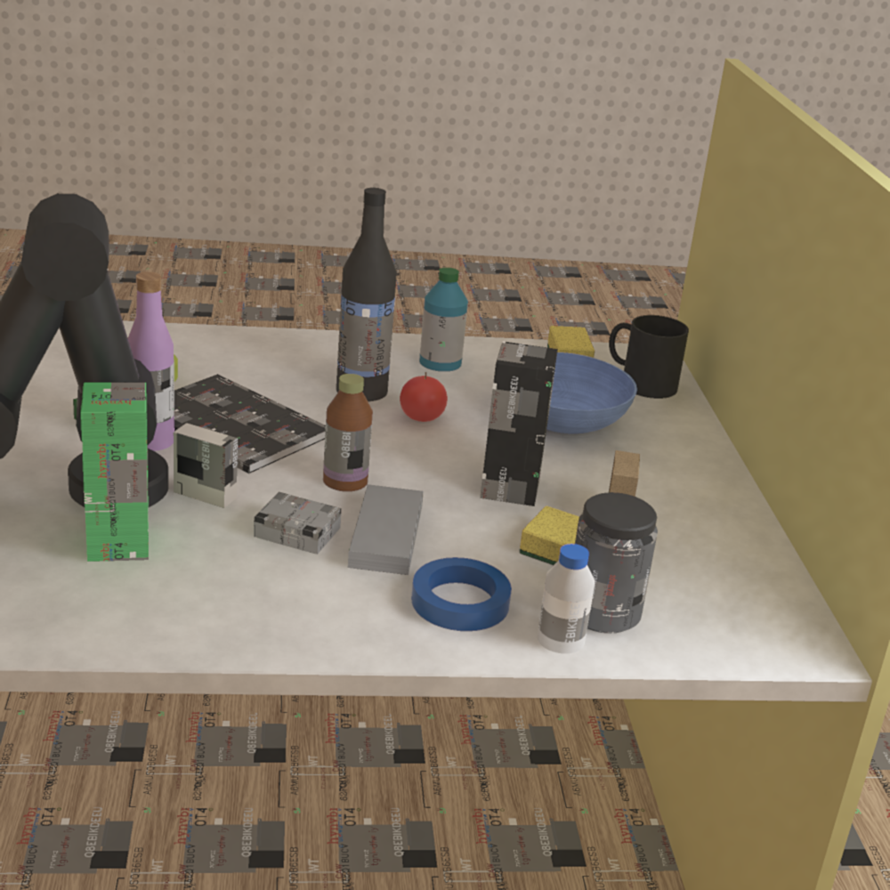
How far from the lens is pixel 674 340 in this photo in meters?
1.989

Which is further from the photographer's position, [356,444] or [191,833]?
[191,833]

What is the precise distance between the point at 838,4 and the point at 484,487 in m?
3.104

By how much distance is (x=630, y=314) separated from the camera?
4.149m

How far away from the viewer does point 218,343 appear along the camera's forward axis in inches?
81.33

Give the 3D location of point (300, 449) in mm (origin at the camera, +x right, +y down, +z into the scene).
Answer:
(-192, 5, 1791)

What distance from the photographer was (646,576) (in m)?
1.462

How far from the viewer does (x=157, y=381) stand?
1.709m

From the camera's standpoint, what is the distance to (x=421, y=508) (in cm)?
167.4

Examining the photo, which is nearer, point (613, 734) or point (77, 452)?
point (77, 452)

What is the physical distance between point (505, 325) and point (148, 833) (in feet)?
7.317

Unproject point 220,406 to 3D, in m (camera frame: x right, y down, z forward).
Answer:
(-0.309, -0.053, 1.853)

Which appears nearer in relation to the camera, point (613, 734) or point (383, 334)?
point (383, 334)

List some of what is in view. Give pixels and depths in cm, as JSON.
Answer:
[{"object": "box", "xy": [385, 529], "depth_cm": 158.6}]

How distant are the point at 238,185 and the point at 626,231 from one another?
128.9 cm

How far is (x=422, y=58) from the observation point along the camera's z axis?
13.707ft

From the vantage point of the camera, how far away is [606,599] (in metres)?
1.454

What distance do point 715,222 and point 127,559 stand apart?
1.033 meters
